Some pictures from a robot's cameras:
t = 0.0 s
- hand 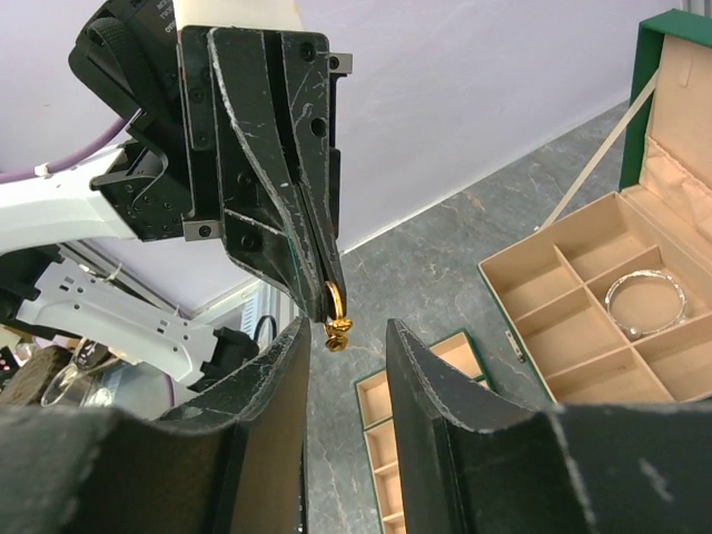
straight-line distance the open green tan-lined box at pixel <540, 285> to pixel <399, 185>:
0.33 meters
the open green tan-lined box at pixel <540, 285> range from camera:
0.51 meters
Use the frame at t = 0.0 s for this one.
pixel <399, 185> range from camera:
0.76 meters
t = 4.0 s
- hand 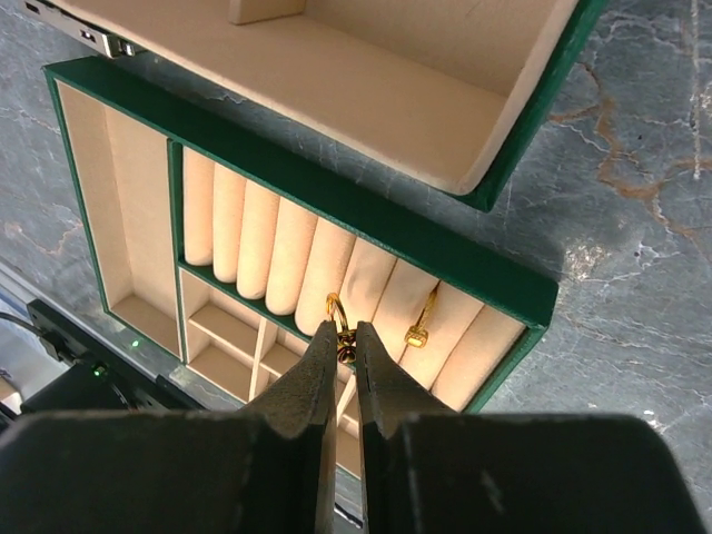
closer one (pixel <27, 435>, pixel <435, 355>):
Pixel <27, 435>
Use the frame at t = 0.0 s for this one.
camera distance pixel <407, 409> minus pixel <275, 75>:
-0.09 meters
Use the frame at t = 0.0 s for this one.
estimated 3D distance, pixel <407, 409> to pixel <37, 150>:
0.77 meters
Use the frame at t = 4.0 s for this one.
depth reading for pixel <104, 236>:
0.24 meters
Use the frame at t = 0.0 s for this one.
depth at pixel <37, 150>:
0.65 meters
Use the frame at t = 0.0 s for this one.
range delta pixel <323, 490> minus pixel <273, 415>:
0.43 meters
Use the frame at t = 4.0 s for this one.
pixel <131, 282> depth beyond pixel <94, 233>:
0.04 meters
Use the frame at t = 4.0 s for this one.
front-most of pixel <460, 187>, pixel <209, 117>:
Pixel <460, 187>
